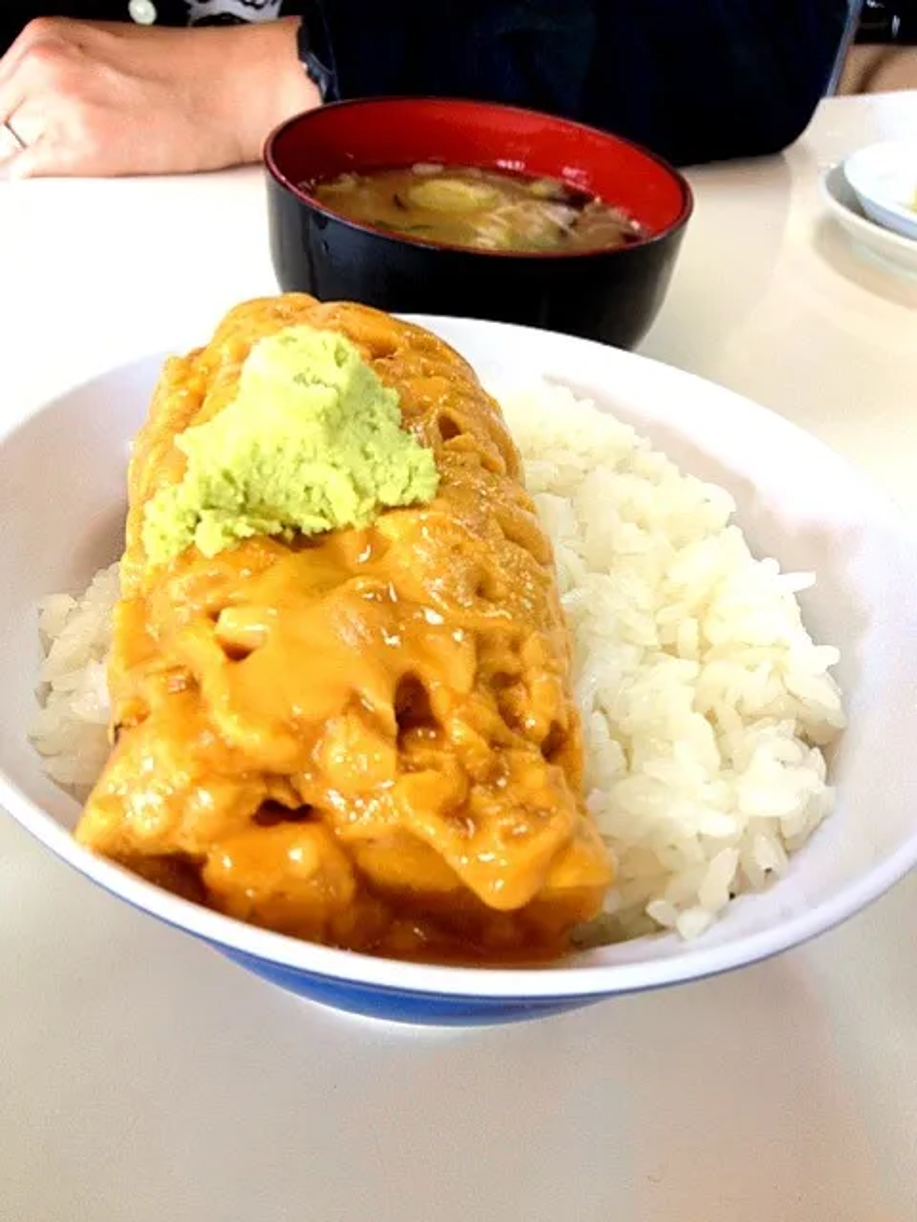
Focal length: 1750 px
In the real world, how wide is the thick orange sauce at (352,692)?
about 75 mm

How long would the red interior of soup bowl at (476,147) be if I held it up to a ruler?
about 109 mm

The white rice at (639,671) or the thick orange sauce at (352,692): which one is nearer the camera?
the thick orange sauce

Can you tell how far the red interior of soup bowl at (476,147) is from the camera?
about 468 mm

